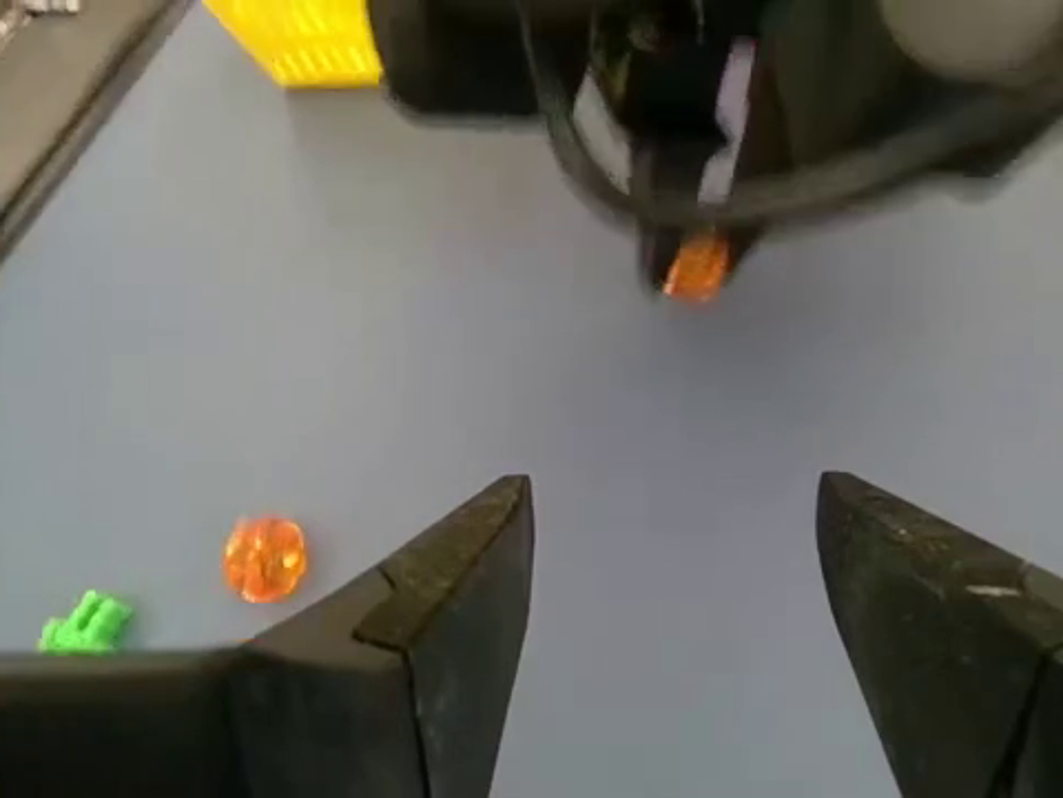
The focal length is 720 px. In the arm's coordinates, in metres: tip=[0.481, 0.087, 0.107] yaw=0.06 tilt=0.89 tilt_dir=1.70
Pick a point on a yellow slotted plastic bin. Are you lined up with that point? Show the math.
Yellow slotted plastic bin: at (306, 36)
Going straight down, the gripper lands at: (675, 658)
Error right in the image ≈ -0.134 m
Error up in the image ≈ 0.222 m
Image right, in the arm's axes = (cos(yaw), sin(yaw)) = (cos(0.06), sin(0.06)) = (0.998, 0.060)
Image up, in the arm's axes = (-sin(yaw), cos(yaw)) = (-0.060, 0.998)
Move = error right * image right + error up * image up = -0.134 * (0.998, 0.060) + 0.222 * (-0.060, 0.998) = (-0.147, 0.214) m
New position = tip + move = (0.481, 0.087) + (-0.147, 0.214) = (0.334, 0.301) m
Distance to move = sqrt((-0.147)^2 + 0.214^2) = 0.260 m
Lined up (within 0.02 m)? 0.260 >= 0.02, so no
